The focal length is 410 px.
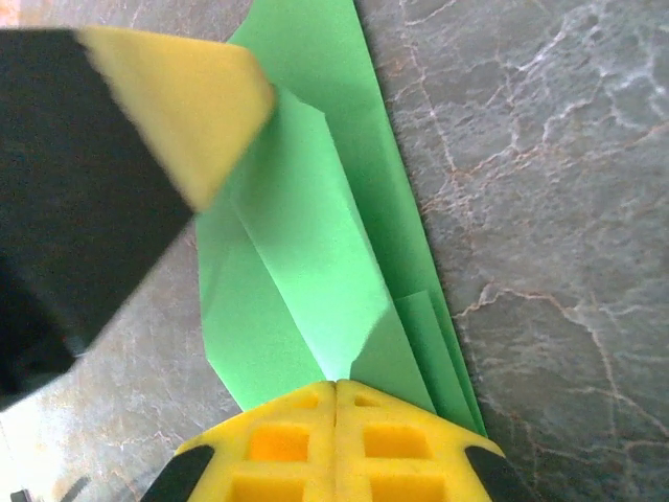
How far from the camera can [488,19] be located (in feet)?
0.25

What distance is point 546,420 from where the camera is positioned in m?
0.07

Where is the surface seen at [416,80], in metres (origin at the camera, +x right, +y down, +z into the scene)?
(0.017, -0.036, 0.088)

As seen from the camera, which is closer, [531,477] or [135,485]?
[531,477]

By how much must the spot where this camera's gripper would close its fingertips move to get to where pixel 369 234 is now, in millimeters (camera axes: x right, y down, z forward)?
(7, -38, 1)

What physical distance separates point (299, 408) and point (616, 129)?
7.2 centimetres

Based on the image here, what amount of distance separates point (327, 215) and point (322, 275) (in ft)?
0.05

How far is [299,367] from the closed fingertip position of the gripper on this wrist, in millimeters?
21

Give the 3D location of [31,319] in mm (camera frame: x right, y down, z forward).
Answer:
(-60, 14, 78)

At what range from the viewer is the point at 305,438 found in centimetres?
7.2

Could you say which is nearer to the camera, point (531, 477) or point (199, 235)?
point (531, 477)

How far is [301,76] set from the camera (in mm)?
112

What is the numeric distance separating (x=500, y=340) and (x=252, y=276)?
3.08 inches

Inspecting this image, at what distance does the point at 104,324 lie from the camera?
77mm

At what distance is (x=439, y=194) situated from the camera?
0.08 meters

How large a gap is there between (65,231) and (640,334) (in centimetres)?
9.5

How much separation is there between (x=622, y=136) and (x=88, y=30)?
0.09m

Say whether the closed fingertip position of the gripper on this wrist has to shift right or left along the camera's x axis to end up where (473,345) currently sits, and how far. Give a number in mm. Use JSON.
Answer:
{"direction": "right", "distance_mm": 25}

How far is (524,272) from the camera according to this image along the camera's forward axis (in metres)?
0.07

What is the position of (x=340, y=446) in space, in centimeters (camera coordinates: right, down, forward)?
(0.0, 3.2, 6.5)

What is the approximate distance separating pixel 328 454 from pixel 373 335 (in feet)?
0.11

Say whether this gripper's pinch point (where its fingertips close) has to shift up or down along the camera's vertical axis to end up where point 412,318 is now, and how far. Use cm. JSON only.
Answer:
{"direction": "up", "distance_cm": 2.0}

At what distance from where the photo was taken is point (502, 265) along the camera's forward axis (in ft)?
0.24

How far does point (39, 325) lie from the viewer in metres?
0.08

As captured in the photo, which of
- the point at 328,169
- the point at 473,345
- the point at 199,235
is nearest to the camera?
the point at 473,345

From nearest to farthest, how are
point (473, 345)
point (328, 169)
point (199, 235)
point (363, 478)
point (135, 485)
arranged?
point (363, 478), point (473, 345), point (328, 169), point (199, 235), point (135, 485)

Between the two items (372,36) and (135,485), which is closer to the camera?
(372,36)
